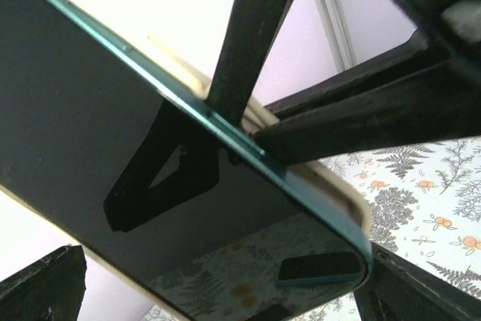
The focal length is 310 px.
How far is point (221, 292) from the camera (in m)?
0.10
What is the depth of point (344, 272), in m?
0.08
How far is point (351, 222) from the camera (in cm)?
8.3
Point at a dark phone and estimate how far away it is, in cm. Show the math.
Location: (336, 267)
Endpoints: (278, 272), (361, 264)
Size in the image = √((361 - 278)² + (272 - 264)²) = 83 px
Physical size ≈ 2.3 cm
Depth = focal length · physical size / size in the image = 310 · 2.3 / 83 = 8.6 cm
